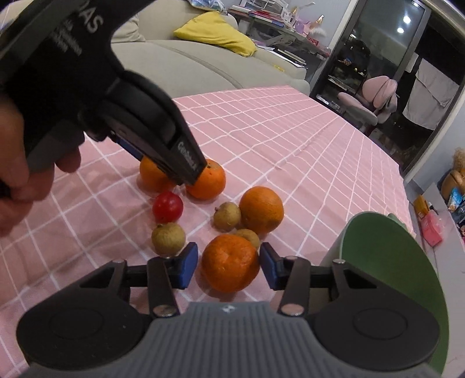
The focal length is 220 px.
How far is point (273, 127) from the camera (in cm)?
44.1
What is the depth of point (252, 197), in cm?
20.7
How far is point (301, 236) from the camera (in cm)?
24.5
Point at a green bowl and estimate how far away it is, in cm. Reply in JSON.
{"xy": [372, 242], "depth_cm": 19.9}
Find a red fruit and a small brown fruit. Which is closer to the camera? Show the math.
Red fruit: pixel (168, 206), depth ≈ 18.8 cm
Small brown fruit: pixel (168, 238), depth ≈ 16.6 cm
Comparison: 16.6 < 18.8
Closer: small brown fruit
